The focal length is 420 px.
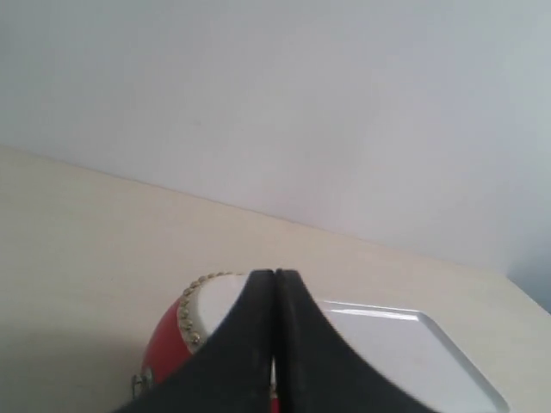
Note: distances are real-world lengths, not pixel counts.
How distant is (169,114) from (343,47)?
294 mm

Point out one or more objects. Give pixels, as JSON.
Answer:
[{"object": "drum", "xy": [168, 340]}]

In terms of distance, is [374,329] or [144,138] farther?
[144,138]

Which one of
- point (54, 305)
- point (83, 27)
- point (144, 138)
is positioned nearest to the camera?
point (54, 305)

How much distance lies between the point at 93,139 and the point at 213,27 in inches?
9.72

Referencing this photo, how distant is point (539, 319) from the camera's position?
0.907 meters

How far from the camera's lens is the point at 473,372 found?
0.597 meters

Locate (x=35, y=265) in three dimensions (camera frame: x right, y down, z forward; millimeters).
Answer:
(-244, 80, 439)

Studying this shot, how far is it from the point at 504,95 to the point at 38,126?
80.3 centimetres

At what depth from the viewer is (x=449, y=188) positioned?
892 mm

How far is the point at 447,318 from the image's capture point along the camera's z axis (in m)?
0.724

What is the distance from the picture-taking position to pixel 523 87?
0.810 meters

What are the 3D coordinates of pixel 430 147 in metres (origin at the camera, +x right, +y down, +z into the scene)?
(0.304, -0.077, 0.825)

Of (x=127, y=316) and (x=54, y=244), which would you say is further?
(x=54, y=244)

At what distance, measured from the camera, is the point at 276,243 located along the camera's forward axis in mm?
710

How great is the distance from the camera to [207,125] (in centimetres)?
68.2

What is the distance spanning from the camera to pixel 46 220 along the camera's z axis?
1.678 ft

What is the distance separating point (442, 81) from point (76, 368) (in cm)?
69.9
